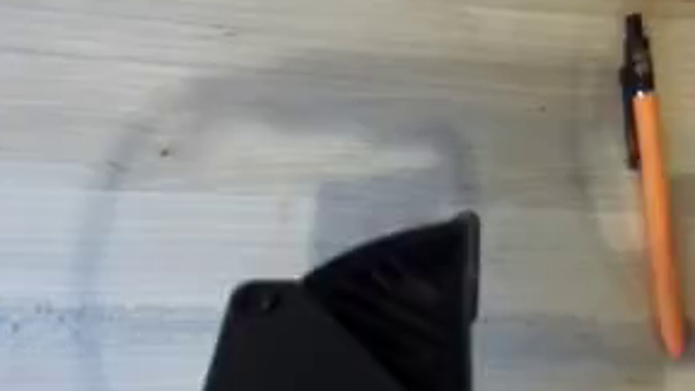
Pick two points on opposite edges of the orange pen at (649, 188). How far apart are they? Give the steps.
Real size ≈ 14.7 cm
Edge pixels: (628, 15), (671, 358)
Size in the image = √((671 - 628)² + (358 - 15)²) = 346 px
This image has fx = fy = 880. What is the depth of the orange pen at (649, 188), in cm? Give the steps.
Distance = focal length · real size / size in the image = 880 · 14.7 / 346 = 37.4 cm
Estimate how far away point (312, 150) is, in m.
0.366
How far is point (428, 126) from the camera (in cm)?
37.0
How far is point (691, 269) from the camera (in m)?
0.382
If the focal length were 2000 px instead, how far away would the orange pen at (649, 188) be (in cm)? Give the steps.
Distance = focal length · real size / size in the image = 2000 · 14.7 / 346 = 85.0 cm
